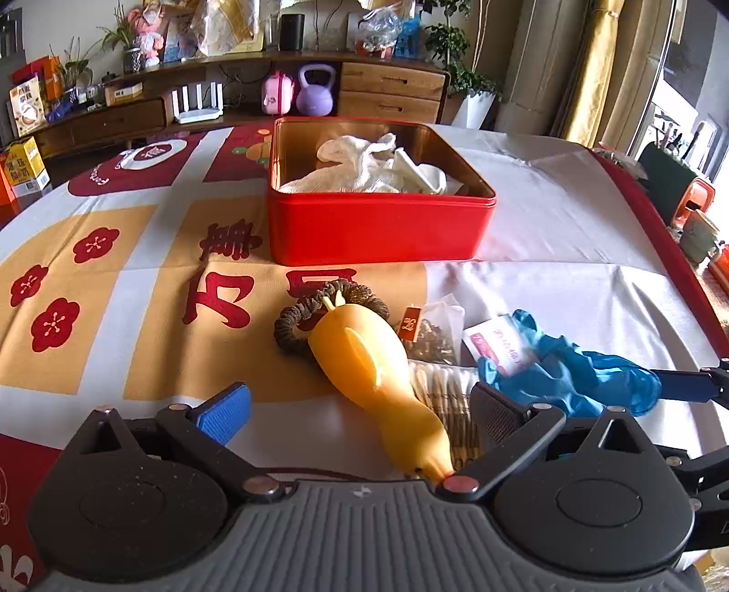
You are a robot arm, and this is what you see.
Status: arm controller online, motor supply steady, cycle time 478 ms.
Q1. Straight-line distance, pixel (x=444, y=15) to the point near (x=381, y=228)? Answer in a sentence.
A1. That's roughly 175.3 centimeters.

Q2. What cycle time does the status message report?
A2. The reported cycle time is 478 ms.

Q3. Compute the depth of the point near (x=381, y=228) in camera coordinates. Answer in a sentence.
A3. It's roughly 24.2 centimeters from the lens.

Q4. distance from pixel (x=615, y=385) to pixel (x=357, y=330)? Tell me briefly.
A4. 15.5 centimeters or so.

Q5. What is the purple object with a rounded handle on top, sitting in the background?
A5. A kettlebell

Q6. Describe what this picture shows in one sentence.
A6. A black robot gripper reaches over a patterned tablecloth holding a yellow-orange rubbery item, small packets, a crumpled blue plastic piece and a red bin, with a cluttered wooden cabinet behind.

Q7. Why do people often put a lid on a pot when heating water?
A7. A lid traps heat, so the water boils sooner.

